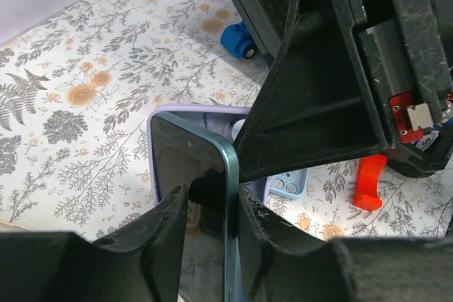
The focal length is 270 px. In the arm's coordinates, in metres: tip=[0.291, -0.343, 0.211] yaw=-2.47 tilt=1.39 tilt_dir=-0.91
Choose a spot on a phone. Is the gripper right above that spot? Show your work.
Phone: at (194, 151)
Where the gripper would land: (211, 189)
Gap right in the picture ≈ -0.010 m
Gap up in the picture ≈ 0.012 m
Picture right, in the arm's axes = (cos(yaw), sin(yaw)) = (cos(-2.47), sin(-2.47)) = (-0.783, -0.622)
Picture up, in the arm's axes = (-sin(yaw), cos(yaw)) = (0.622, -0.783)
Move = gap right · picture right + gap up · picture up = -0.010 · (-0.783, -0.622) + 0.012 · (0.622, -0.783) = (0.015, -0.003) m
New position = tip + move = (0.291, -0.343) + (0.015, -0.003) = (0.306, -0.346) m
Distance to move = √(0.015² + (-0.003)²) = 0.015 m
Lined up (within 0.02 m)? 0.015 < 0.02, so yes
